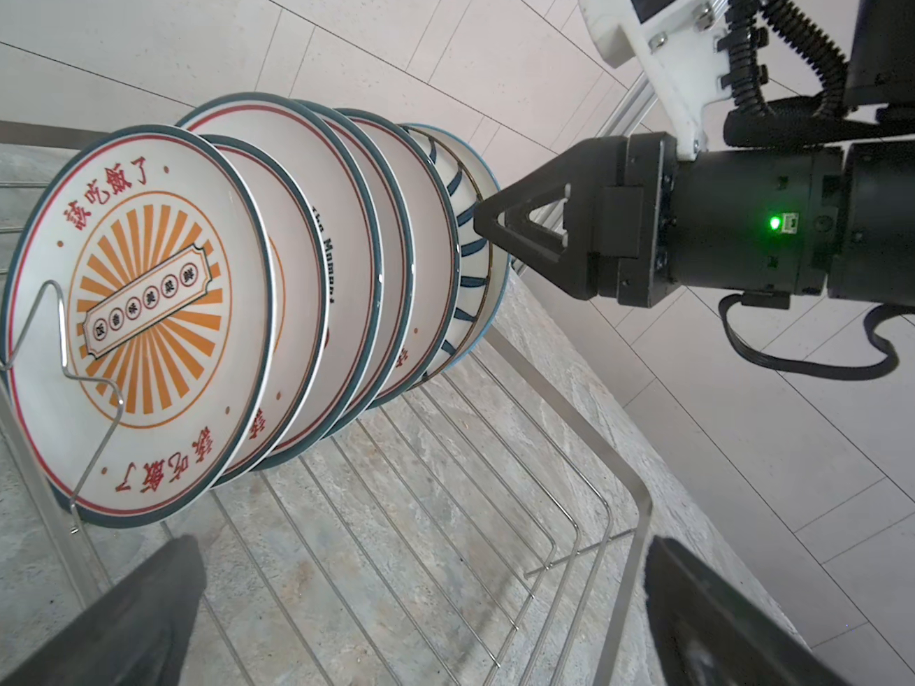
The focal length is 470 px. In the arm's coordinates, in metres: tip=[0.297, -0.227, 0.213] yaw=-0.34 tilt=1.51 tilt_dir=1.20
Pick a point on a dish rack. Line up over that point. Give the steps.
Dish rack: at (432, 553)
Spot straight below the gripper: below the picture
Error right in the picture ≈ 0.128 m
Error up in the picture ≈ 0.153 m
Picture right, in the arm's axes = (cos(yaw), sin(yaw)) = (cos(-0.34), sin(-0.34)) = (0.943, -0.333)
Picture up, in the arm's axes = (-sin(yaw), cos(yaw)) = (0.333, 0.943)
Move = error right * picture right + error up * picture up = 0.128 * (0.943, -0.333) + 0.153 * (0.333, 0.943) = (0.172, 0.102) m
Goal = tip + move = (0.297, -0.227) + (0.172, 0.102) = (0.469, -0.125) m
Length of the move = sqrt(0.172^2 + 0.102^2) = 0.200 m
Lined up already (within 0.02 m)? 0.200 >= 0.02, so no
